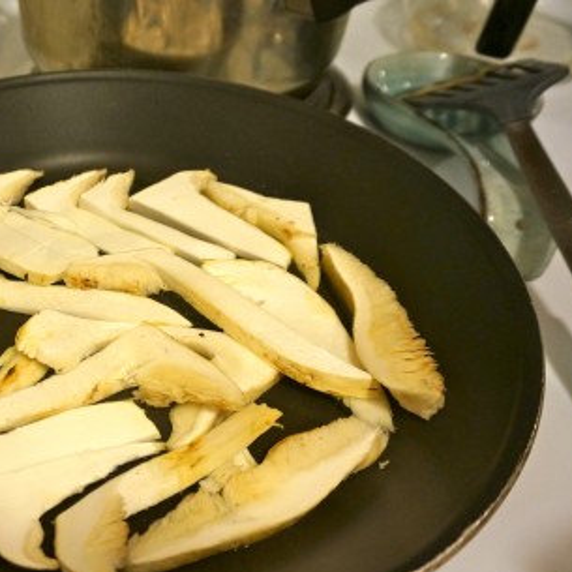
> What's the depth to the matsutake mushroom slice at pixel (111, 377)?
About 45 cm.
